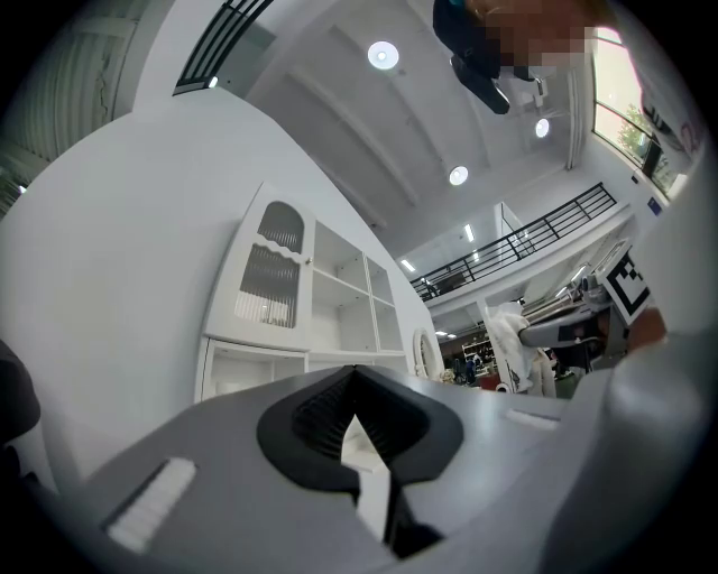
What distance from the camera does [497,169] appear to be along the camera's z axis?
408.4cm

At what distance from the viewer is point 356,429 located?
75.4 cm

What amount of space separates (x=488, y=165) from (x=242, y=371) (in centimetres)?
731.5

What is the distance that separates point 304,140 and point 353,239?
167.97 inches

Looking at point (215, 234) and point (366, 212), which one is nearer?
point (215, 234)

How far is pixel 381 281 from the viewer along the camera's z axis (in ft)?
4.108

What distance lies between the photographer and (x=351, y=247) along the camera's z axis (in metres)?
1.020

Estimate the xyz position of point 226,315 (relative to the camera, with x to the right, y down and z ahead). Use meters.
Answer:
(-0.310, 0.073, 0.341)

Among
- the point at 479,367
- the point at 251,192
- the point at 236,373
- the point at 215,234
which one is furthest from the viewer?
the point at 479,367

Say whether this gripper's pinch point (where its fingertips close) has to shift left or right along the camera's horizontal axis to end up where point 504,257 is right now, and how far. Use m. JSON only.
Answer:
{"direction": "right", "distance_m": 4.349}

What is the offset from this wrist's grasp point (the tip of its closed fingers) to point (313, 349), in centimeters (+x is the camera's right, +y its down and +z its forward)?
(-14.6, 15.4, 40.5)

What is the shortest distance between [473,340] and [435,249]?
3825 mm

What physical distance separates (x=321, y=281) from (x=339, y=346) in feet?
1.330

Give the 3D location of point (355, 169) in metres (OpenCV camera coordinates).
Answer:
(-0.050, -3.472, 4.533)

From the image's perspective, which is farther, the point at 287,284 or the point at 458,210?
the point at 458,210

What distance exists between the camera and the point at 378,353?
0.776 metres

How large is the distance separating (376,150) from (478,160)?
3.355 meters

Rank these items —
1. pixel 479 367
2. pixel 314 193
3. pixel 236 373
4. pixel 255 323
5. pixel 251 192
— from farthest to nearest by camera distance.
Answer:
pixel 479 367, pixel 314 193, pixel 251 192, pixel 236 373, pixel 255 323

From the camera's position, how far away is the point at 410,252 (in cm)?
640.1

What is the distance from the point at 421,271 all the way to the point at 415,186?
3250mm

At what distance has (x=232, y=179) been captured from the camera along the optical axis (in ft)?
2.534

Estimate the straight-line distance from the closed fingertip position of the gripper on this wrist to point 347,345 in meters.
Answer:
0.843

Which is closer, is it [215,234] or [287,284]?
[287,284]

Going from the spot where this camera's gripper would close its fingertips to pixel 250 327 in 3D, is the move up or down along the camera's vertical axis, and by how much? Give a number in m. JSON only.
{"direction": "down", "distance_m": 0.055}

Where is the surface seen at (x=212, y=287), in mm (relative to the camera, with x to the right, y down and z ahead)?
(-562, 11, 545)

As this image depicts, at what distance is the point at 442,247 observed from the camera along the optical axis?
598.9 centimetres

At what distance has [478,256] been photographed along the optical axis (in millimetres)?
4560
